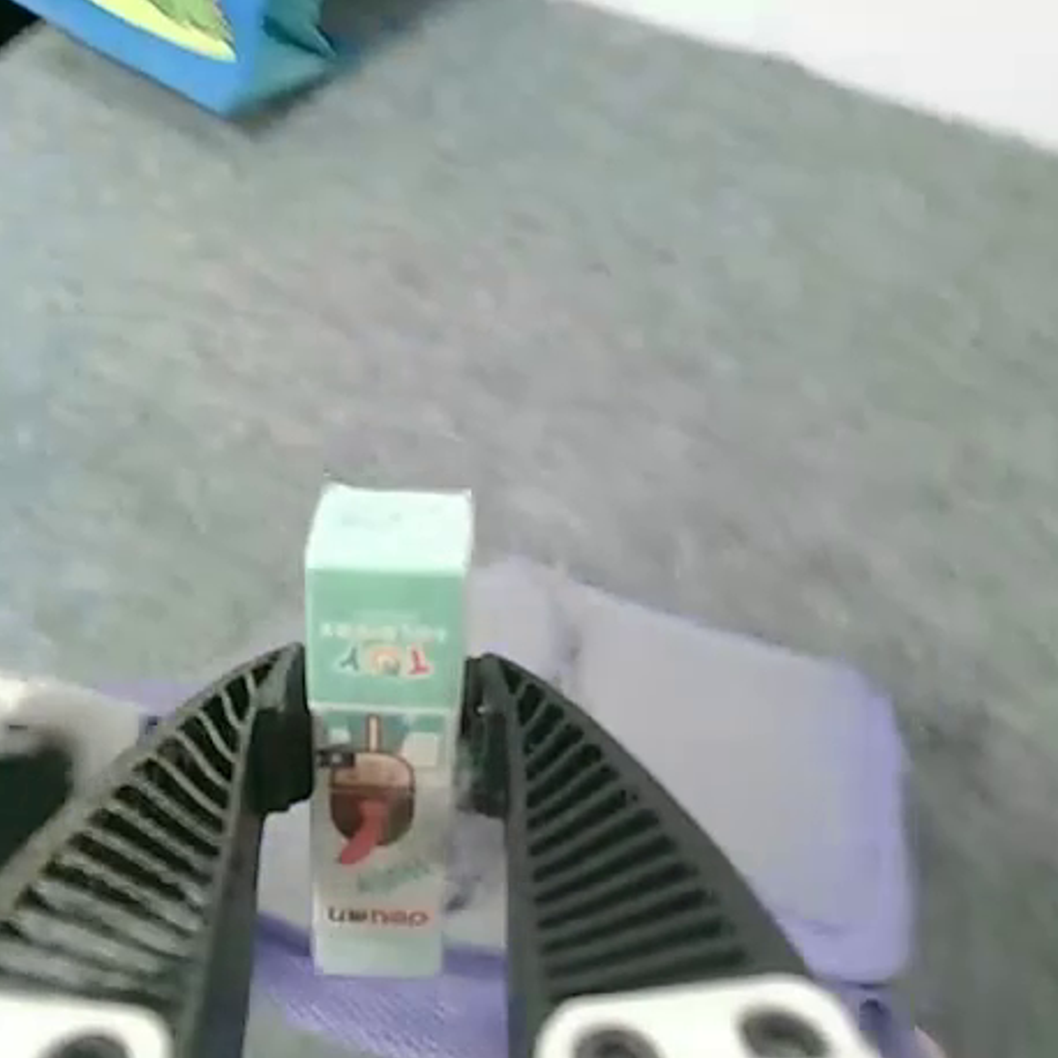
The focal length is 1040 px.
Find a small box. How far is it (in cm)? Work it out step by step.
Pixel: (384, 548)
Edge pixels: (314, 728), (457, 736)
Size in the image = sqrt((457 - 314)**2 + (736 - 728)**2) = 143 px
Actual size ~ 1.7 cm
Distance = focal length * actual size / size in the image = 1040 * 1.7 / 143 = 12.4 cm
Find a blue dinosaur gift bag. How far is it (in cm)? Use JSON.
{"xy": [220, 28], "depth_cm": 53.4}
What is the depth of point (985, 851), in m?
0.291
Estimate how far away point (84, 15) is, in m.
0.598
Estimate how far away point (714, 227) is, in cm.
45.6
